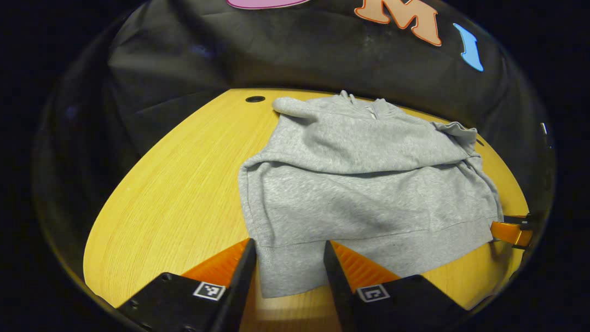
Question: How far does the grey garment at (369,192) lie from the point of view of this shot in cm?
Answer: 19.1 cm

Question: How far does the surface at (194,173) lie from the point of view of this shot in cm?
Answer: 21.4 cm

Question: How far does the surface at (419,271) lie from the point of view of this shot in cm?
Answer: 10.3 cm

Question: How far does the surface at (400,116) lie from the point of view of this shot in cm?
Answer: 35.7 cm

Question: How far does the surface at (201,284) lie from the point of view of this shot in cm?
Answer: 6.0 cm

